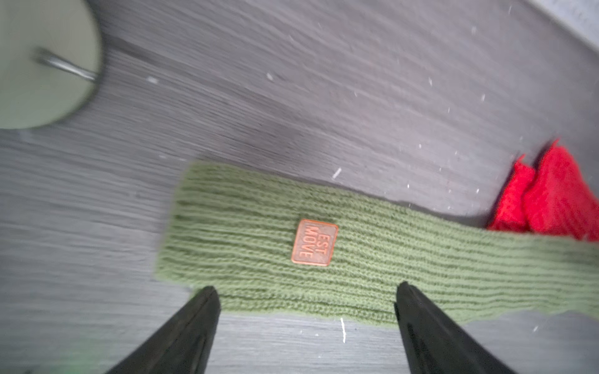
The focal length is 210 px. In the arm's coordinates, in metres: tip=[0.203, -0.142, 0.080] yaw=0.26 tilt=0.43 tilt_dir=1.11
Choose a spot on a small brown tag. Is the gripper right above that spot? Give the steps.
Small brown tag: at (317, 234)
Spot straight below the gripper: (277, 239)
Offset right in the picture ≈ 0.028 m
Offset up in the picture ≈ 0.004 m
Picture right, in the arm's axes = (cos(yaw), sin(yaw)) = (cos(0.26), sin(0.26)) = (0.966, 0.257)
Picture up, in the arm's axes = (-sin(yaw), cos(yaw)) = (-0.257, 0.966)
Move = offset right × picture right + offset up × picture up = 0.028 × (0.966, 0.257) + 0.004 × (-0.257, 0.966) = (0.026, 0.011) m
Target = tip + move = (0.203, -0.142) + (0.026, 0.011) = (0.229, -0.131) m
Length of the move = √(0.026² + 0.011²) = 0.028 m
Lined up (within 0.02 m)? 0.028 ≥ 0.02, so no
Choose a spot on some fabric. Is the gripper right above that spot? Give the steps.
Fabric: at (485, 273)
Spot straight below the gripper: (277, 239)
Offset right in the picture ≈ 0.220 m
Offset up in the picture ≈ -0.063 m
Picture right, in the arm's axes = (cos(yaw), sin(yaw)) = (cos(0.26), sin(0.26)) = (0.966, 0.257)
Picture up, in the arm's axes = (-sin(yaw), cos(yaw)) = (-0.257, 0.966)
Move = offset right × picture right + offset up × picture up = 0.220 × (0.966, 0.257) + (-0.063) × (-0.257, 0.966) = (0.229, -0.004) m
Target = tip + move = (0.203, -0.142) + (0.229, -0.004) = (0.432, -0.146) m
Length of the move = √(0.229² + (-0.004)²) = 0.229 m
Lined up (within 0.02 m)? 0.229 ≥ 0.02, so no
